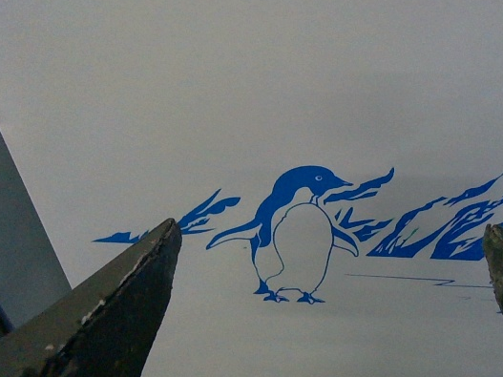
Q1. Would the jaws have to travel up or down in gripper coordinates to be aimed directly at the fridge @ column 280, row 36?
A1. up

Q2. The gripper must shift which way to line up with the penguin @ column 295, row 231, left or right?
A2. left

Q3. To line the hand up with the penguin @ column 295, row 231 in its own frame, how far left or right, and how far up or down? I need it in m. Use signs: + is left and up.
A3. (+0.010, -0.105)

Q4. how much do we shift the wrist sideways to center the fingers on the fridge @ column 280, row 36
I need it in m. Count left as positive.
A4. +0.018

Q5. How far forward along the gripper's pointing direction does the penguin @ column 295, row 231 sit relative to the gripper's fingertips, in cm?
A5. 12.2

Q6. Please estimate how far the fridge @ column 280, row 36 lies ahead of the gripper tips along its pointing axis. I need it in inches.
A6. 4.8

